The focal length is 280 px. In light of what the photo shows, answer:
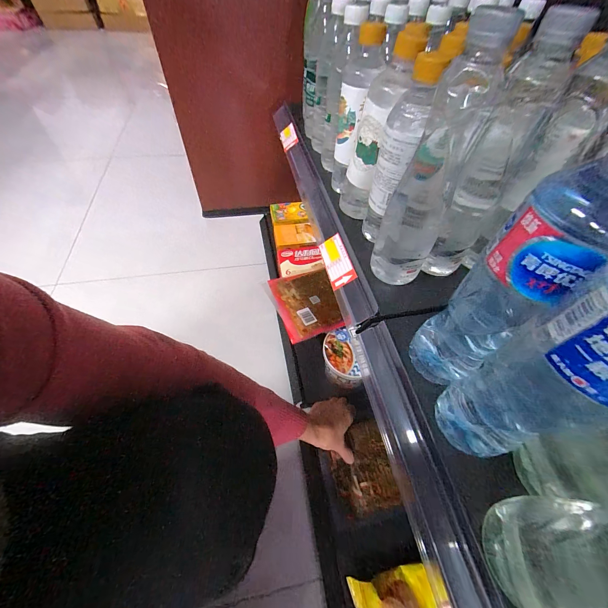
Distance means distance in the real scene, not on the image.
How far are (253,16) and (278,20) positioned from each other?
63 millimetres

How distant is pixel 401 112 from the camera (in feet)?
0.949

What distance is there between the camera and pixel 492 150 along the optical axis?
270 mm

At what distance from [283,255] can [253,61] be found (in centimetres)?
43.7

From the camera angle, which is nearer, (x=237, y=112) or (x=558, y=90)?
(x=558, y=90)

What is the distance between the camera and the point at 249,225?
102.9 centimetres

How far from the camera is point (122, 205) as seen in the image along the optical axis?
1211mm

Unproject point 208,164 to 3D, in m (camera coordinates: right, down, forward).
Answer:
(-0.330, -0.484, 0.957)

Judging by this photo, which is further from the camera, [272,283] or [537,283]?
[272,283]

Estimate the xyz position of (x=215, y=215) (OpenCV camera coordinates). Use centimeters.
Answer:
(-32.8, -32.8, 103.0)

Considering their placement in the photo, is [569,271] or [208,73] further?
[208,73]

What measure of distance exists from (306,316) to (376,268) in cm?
20.2

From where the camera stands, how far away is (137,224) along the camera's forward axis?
3.888 ft

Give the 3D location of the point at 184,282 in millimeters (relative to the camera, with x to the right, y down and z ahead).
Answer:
(-371, -68, 859)

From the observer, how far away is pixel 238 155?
0.897m

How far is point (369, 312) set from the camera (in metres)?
0.342

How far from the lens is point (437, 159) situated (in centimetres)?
27.8

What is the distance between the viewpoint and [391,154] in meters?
0.310

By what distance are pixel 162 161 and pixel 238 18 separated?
844 mm

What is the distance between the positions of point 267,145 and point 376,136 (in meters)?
0.596

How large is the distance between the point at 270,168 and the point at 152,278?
0.513 metres

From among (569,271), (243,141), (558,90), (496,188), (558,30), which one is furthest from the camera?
(243,141)

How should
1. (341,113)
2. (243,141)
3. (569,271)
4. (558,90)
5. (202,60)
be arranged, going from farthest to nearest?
(243,141) > (202,60) > (341,113) > (558,90) > (569,271)
